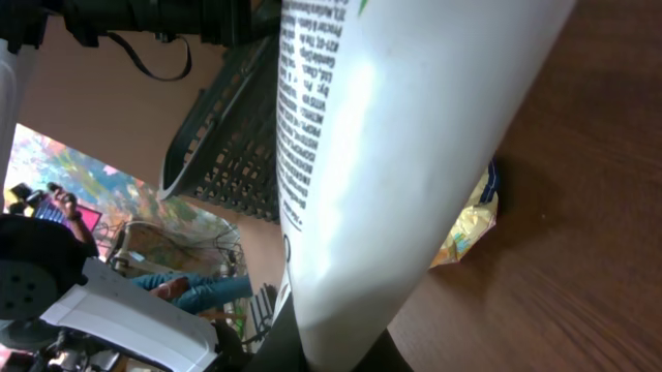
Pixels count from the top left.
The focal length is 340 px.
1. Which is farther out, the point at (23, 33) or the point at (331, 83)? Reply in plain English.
I'd go with the point at (23, 33).
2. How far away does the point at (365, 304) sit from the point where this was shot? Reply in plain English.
About 70 millimetres.
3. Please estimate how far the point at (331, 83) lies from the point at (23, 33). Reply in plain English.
They're about 311 millimetres apart.
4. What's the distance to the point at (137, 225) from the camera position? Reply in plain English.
Somewhere near 1811 millimetres.
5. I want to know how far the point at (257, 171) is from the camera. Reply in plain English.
547 millimetres from the camera.
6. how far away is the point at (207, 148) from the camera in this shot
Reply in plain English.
Around 487 millimetres.
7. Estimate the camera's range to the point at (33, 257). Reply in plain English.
The depth is 305 millimetres.
